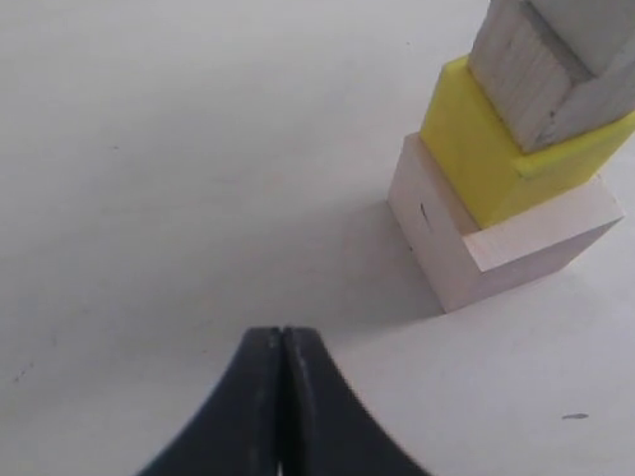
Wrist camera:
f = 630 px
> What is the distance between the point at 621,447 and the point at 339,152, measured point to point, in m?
Close to 0.230m.
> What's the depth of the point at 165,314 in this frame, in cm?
That's 36.9cm.
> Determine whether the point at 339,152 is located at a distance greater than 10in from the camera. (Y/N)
Y
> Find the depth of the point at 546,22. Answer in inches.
The camera is 8.7in from the point at 546,22.
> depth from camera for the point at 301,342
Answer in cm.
10.9cm.
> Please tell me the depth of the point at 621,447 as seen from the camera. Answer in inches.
About 13.8in from the camera.
